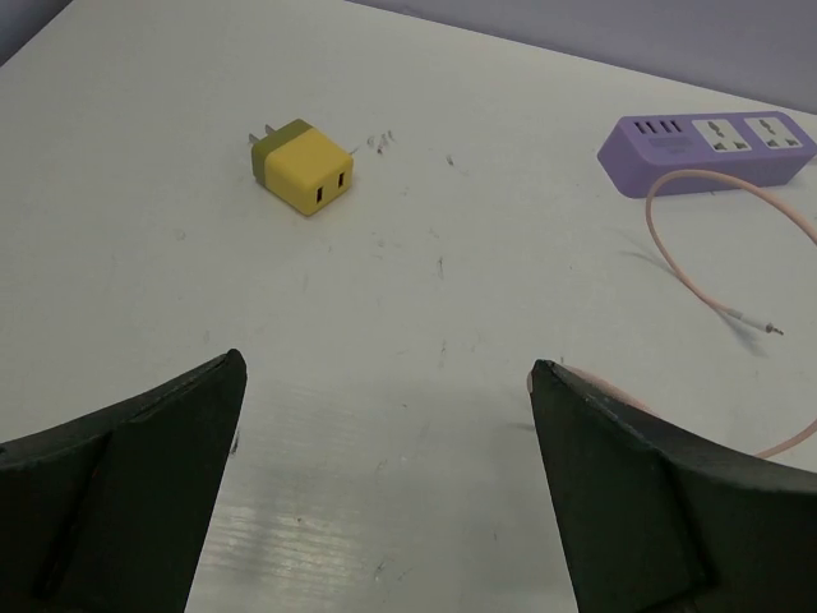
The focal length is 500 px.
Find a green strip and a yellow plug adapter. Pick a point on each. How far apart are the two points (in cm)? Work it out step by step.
Green strip: pixel (299, 127), depth: about 29.1 cm
Yellow plug adapter: pixel (299, 165), depth: about 27.7 cm
Offset in the image plane: about 2.7 cm
Depth offset = 29.1 - 27.7 = 1.4 cm
Distance = sqrt(offset in the image plane^2 + depth offset^2) = sqrt(2.7^2 + 1.4^2) = 3.0 cm
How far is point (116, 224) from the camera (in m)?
0.266
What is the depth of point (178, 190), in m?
0.285
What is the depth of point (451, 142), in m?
0.347
